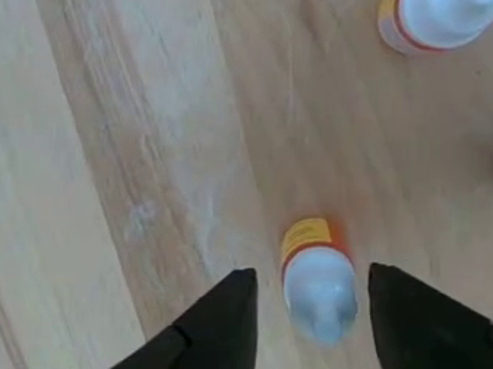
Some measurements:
- Before I do anything, I need to know how wide the orange-banded bottle @ <318, 276> is. Answer in a sentence.
- The physical width of the orange-banded bottle @ <318, 276> comes out to 1.5 cm.
- For this image, determine the depth of the orange-banded bottle @ <318, 276>. Answer in a sentence.
- By my estimate, the orange-banded bottle @ <318, 276> is 10.2 cm from the camera.
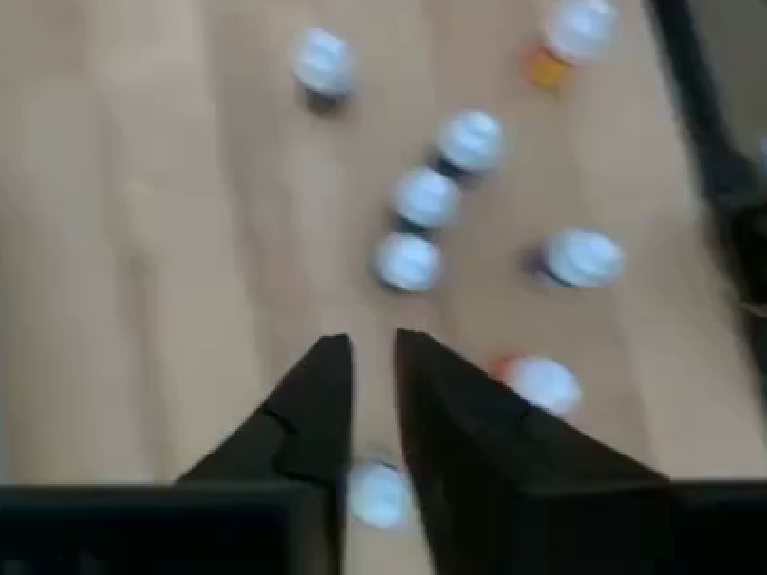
- Before I do anything, I need to know how wide the white cap @ <409, 255> is. Answer in a sentence.
- The physical width of the white cap @ <409, 255> comes out to 2.0 cm.
- For this image, determine the depth of the white cap @ <409, 255>. Answer in a sentence.
- By my estimate, the white cap @ <409, 255> is 18.8 cm from the camera.
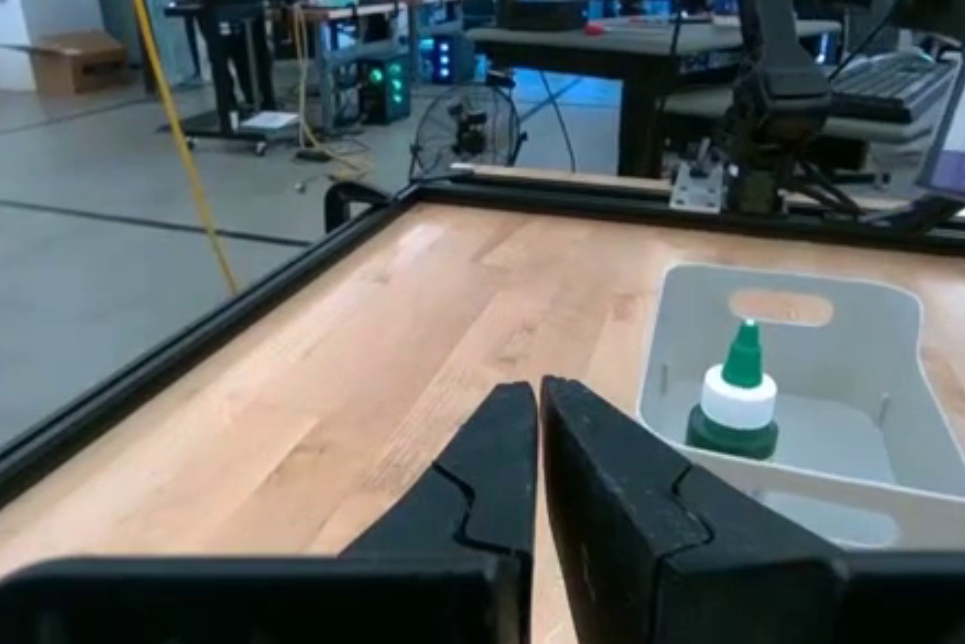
- Before I do anything, I need to know how wide the placed bottle @ <732, 426> is. Answer in a sentence.
- The physical width of the placed bottle @ <732, 426> comes out to 2.8 cm.
- For this image, determine the depth of the placed bottle @ <732, 426>. Answer in a sentence.
- By my estimate, the placed bottle @ <732, 426> is 28.0 cm from the camera.
